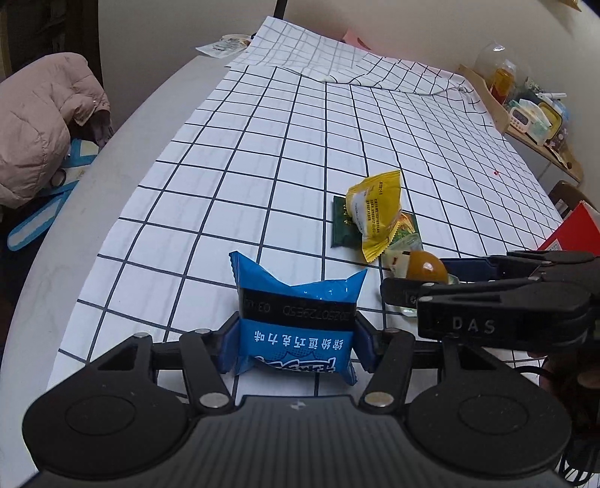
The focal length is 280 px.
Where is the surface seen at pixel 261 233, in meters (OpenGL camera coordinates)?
(-0.027, 0.013, -0.213)

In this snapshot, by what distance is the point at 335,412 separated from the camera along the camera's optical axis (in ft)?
0.18

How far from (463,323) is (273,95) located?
1.268 feet

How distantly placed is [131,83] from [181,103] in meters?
0.72

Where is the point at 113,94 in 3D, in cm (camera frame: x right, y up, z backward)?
(-68.2, 57.8, -75.3)

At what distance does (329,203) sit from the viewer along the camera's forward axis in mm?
248

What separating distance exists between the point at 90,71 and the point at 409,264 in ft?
2.98

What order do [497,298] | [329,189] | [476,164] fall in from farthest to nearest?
[476,164]
[329,189]
[497,298]

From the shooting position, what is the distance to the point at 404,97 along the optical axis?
50.4 cm

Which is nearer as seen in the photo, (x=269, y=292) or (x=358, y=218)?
(x=269, y=292)

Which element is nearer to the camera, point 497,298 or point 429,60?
point 497,298

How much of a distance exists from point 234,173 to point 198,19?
0.76m

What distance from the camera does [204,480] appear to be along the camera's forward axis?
0.116 feet

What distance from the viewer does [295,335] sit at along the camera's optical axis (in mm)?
124

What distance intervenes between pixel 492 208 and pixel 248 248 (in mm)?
331

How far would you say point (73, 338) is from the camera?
131 mm

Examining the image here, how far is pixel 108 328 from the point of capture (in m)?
0.14

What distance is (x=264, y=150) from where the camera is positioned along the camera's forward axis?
0.28 m

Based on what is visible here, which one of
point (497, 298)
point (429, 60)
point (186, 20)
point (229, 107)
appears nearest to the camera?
point (497, 298)

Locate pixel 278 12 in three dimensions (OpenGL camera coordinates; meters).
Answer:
(-0.048, 0.585, -0.507)

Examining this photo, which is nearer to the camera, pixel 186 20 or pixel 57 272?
pixel 57 272

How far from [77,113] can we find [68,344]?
724 millimetres

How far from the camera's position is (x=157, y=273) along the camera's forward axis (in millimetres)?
174
